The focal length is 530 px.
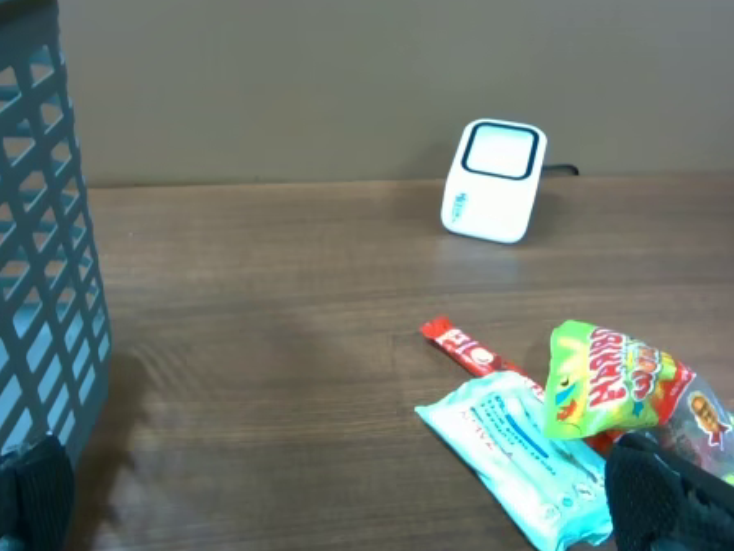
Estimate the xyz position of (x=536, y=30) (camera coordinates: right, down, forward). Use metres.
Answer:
(0.185, -0.268, 0.586)

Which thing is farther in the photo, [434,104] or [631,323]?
[434,104]

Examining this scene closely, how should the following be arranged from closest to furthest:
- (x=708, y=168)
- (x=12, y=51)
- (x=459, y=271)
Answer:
(x=12, y=51)
(x=459, y=271)
(x=708, y=168)

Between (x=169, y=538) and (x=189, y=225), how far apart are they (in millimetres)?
353

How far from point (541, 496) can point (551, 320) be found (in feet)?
0.636

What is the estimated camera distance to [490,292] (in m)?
0.498

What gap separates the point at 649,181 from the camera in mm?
693

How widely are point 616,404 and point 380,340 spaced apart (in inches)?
7.22

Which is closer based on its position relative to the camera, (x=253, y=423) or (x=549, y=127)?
(x=253, y=423)

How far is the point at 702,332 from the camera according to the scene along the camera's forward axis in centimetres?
46.4

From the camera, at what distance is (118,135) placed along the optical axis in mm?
609

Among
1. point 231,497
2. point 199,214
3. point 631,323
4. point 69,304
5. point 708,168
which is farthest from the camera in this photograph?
point 708,168

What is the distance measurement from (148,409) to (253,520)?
120 mm

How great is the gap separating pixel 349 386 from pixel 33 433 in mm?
211

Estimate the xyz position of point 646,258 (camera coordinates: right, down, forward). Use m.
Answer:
(0.284, -0.018, 0.551)

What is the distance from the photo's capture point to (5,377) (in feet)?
0.741

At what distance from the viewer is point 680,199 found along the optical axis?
654 mm

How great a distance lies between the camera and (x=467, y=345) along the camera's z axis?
42.7cm

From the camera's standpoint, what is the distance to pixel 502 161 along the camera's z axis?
561 millimetres

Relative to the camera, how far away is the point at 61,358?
28.2 centimetres

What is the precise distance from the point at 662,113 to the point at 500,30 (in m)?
0.242

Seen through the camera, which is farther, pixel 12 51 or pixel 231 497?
pixel 231 497

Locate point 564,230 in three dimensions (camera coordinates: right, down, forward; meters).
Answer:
(0.216, -0.050, 0.591)
